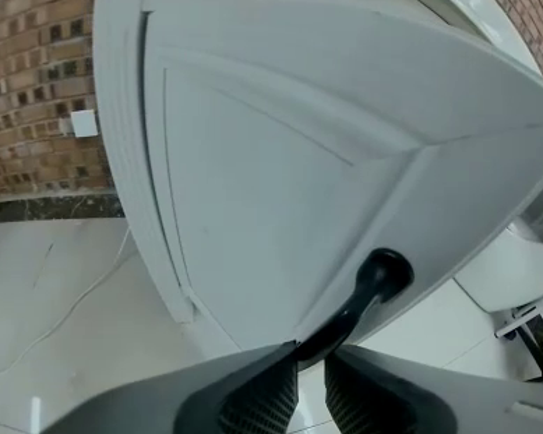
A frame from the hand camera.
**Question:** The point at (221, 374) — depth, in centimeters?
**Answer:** The distance between the lens and the point at (221, 374) is 6.9 centimeters.

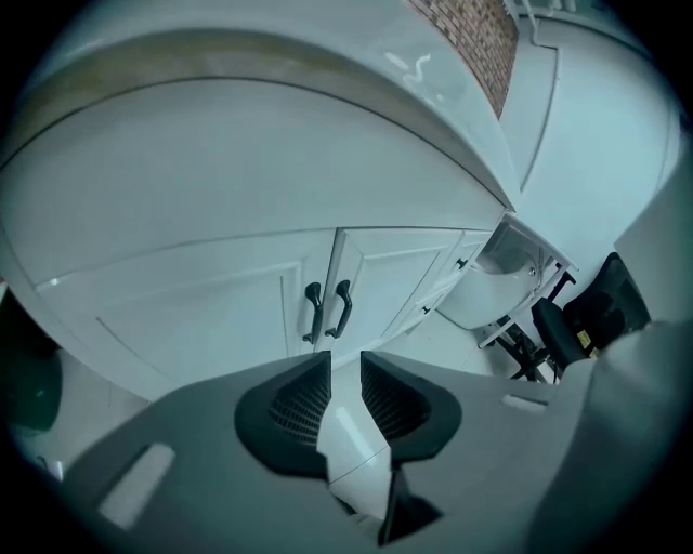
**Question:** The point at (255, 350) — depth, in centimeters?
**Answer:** The distance between the lens and the point at (255, 350) is 18.5 centimeters.

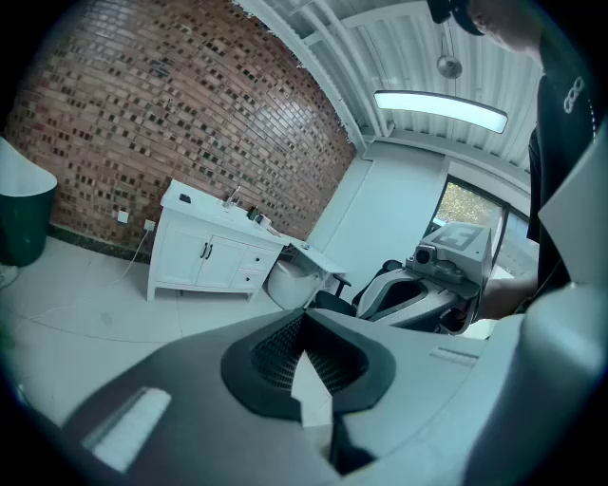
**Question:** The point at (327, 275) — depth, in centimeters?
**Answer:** The distance between the lens and the point at (327, 275) is 147.7 centimeters.

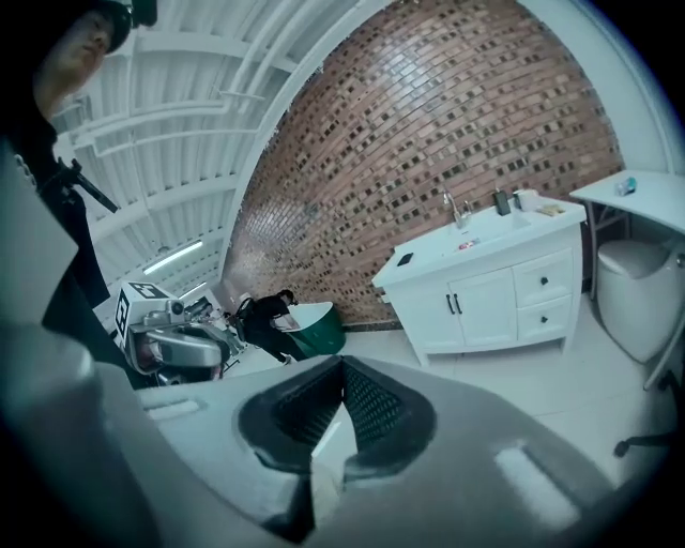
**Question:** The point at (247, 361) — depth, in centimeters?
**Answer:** The distance between the lens and the point at (247, 361) is 302.0 centimeters.

